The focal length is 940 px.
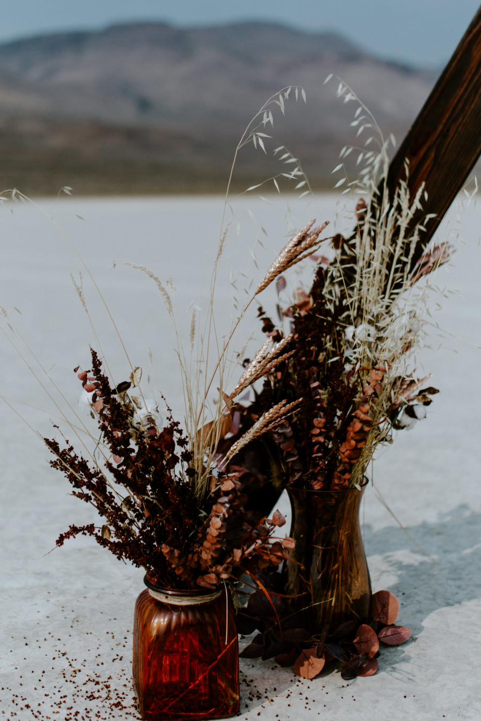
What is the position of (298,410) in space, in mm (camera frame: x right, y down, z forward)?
(141, 122, 2293)

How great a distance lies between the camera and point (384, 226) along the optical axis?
2365 millimetres

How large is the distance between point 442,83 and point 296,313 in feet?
2.23

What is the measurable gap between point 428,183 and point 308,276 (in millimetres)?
425

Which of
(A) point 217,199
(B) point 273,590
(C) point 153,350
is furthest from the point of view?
(A) point 217,199

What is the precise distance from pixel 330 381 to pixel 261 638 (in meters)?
0.68

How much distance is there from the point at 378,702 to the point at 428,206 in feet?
3.97

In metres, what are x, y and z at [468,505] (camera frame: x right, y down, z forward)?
(0.86, 0.55, 3.64)

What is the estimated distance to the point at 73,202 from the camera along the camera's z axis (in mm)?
24903

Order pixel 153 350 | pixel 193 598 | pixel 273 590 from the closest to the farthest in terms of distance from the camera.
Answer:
pixel 193 598 < pixel 273 590 < pixel 153 350

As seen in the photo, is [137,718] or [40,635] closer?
[137,718]

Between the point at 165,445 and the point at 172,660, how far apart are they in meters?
0.47

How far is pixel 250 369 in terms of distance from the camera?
2045 mm

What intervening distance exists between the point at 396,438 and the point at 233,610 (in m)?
2.55

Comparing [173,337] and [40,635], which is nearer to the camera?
[40,635]

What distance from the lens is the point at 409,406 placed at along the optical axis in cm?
238

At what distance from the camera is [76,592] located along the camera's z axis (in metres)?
2.81

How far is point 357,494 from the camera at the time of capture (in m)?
2.34

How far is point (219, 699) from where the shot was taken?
7.01 feet

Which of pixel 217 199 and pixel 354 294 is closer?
pixel 354 294

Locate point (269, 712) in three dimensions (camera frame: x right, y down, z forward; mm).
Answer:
(64, 799, 2181)

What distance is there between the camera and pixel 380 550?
3.20m

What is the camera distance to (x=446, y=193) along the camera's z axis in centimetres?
239
